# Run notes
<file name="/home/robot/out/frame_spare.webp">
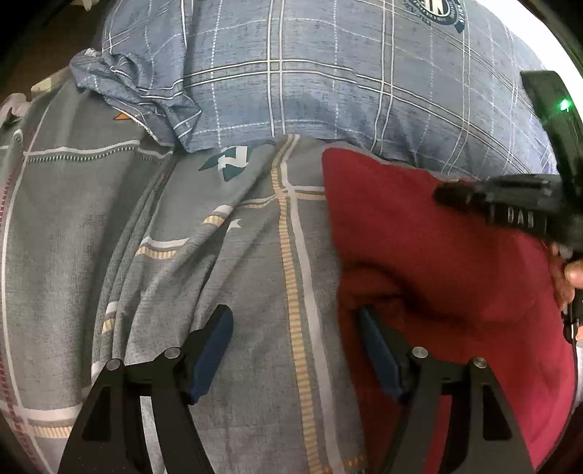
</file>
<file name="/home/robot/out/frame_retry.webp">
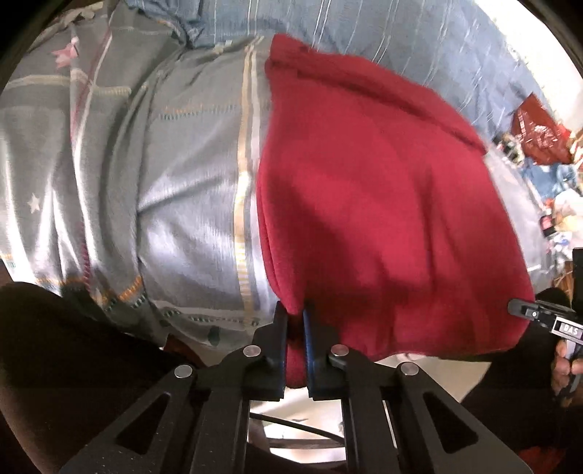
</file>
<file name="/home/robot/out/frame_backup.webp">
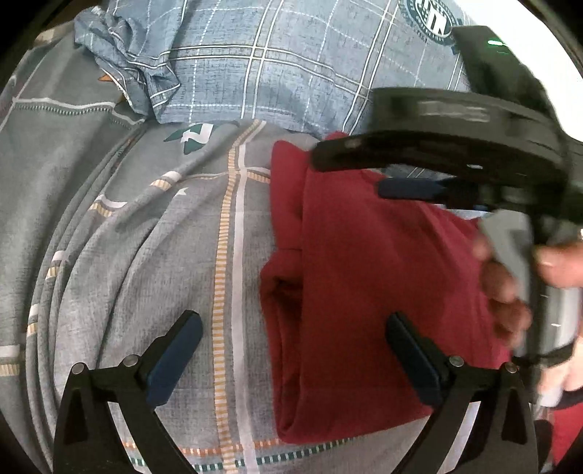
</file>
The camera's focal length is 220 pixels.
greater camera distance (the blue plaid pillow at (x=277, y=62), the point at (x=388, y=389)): blue plaid pillow at (x=277, y=62)
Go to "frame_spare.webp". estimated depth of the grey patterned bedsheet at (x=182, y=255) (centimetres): 13.3
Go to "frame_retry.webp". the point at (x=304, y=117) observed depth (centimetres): 17.6
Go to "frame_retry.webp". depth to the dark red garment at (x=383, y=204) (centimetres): 15.0
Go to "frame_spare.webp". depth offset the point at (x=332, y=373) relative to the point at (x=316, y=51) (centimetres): -9.5
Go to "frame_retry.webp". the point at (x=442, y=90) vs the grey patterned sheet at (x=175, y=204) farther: point at (x=442, y=90)
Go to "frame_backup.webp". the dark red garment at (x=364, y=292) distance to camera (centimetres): 11.9
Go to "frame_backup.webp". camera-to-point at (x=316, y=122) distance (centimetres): 26.7
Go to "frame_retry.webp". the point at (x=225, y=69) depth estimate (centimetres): 22.7
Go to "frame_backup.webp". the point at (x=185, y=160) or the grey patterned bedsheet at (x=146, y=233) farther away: point at (x=185, y=160)
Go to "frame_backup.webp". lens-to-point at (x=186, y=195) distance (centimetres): 15.1
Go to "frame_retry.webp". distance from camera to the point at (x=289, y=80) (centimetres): 20.3
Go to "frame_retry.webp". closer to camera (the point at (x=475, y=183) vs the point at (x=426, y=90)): point at (x=475, y=183)
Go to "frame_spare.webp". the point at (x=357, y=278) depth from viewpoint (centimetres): 12.7
